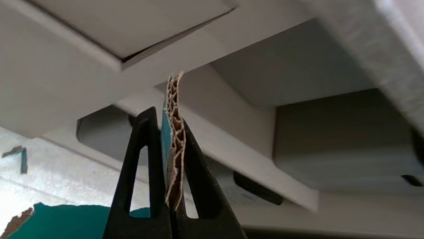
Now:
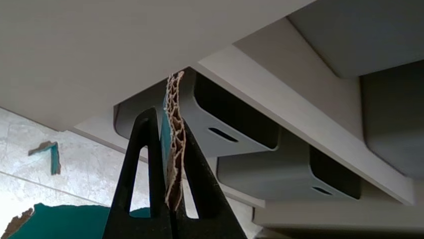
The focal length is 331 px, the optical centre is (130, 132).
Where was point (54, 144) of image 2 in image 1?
[24, 149]
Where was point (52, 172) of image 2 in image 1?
[22, 172]
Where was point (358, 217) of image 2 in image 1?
[277, 220]
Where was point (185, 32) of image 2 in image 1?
[99, 87]
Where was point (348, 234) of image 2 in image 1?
[270, 234]
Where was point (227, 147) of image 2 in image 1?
hidden
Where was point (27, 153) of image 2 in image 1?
[1, 155]
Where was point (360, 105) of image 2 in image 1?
[268, 131]
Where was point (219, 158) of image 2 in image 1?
hidden
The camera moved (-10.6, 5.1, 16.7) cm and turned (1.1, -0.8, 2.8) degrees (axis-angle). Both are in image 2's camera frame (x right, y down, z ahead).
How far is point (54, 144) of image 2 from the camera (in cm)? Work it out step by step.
Same point in image 1: (24, 149)
Lens distortion: small
Without the rotation = (24, 149) rotated by (-1.1, 0.8, -2.8) degrees = (30, 160)
Disparity in x = 30 - 54 = -24 px
Pixels from centre = 30 - 130 = -100 px
Depth = (focal length × move right - pixels from centre × move ahead) / disparity = (331 × (-10.6) - (-100) × 16.7) / (-24) = (-3508.6 - (-1670)) / (-24) = -1838.6 / (-24) = 76.6 cm
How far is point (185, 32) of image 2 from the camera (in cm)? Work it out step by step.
Same point in image 1: (99, 87)
Lens distortion: small
Without the rotation = (99, 87) rotated by (-1.1, 0.8, -2.8) degrees = (102, 95)
Disparity in x = 102 - 185 = -83 px
Pixels from centre = 102 - 130 = -28 px
Depth = (focal length × move right - pixels from centre × move ahead) / disparity = (331 × (-10.6) - (-28) × 16.7) / (-83) = (-3508.6 - (-467.6)) / (-83) = -3041 / (-83) = 36.6 cm
